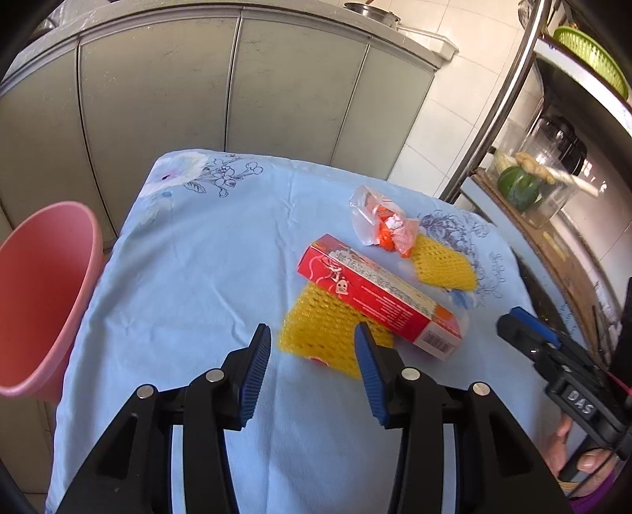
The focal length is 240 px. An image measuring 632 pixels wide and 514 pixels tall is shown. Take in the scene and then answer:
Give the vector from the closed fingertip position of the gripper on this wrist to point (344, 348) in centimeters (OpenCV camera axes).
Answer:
(2.0, 1.8, 2.2)

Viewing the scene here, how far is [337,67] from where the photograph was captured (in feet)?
1.775

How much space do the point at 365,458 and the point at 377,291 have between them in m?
0.117

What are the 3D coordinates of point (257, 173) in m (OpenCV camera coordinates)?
(-0.062, -0.104, 0.249)

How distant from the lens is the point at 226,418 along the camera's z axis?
0.064m

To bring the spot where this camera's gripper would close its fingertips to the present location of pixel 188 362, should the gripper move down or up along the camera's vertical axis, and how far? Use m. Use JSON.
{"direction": "down", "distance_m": 0.026}

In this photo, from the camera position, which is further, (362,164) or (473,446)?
(362,164)

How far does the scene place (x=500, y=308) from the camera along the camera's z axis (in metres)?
0.238

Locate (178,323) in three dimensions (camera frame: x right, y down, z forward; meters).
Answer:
(-0.094, 0.038, 0.148)

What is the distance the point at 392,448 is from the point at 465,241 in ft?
0.916

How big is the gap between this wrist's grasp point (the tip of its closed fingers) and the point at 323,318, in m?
0.035

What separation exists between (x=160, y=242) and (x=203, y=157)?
4.97 inches

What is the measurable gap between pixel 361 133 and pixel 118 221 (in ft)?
2.962

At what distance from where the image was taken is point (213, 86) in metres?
0.444

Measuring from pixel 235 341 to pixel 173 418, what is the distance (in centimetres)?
9.0

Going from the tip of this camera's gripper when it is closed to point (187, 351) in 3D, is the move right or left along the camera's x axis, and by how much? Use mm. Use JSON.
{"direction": "left", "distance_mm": 83}

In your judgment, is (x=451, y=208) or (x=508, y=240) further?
(x=508, y=240)

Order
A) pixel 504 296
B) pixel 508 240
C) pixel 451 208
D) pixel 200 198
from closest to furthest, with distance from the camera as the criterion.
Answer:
pixel 200 198, pixel 504 296, pixel 451 208, pixel 508 240

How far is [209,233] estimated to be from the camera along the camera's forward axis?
7.86 inches

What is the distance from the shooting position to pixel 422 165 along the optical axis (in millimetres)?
926

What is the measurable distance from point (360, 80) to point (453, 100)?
0.400 m

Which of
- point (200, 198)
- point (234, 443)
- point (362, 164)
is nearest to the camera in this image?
point (234, 443)

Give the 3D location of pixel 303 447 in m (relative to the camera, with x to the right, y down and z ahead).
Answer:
(-0.006, 0.110, 0.120)

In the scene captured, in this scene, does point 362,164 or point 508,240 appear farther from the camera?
point 362,164

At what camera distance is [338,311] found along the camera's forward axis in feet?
0.567

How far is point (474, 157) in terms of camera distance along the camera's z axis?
39.4cm

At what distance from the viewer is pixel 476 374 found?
6.98 inches
